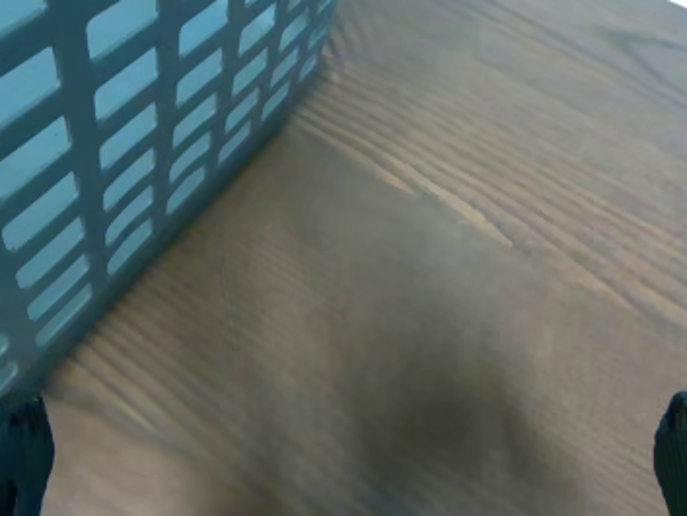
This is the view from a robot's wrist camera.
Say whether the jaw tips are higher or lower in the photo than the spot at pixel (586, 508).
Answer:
higher
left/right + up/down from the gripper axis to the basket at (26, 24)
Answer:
left by 2.6 inches / up by 1.9 inches
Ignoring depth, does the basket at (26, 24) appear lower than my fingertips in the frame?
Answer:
no
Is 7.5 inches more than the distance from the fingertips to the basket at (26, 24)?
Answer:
yes
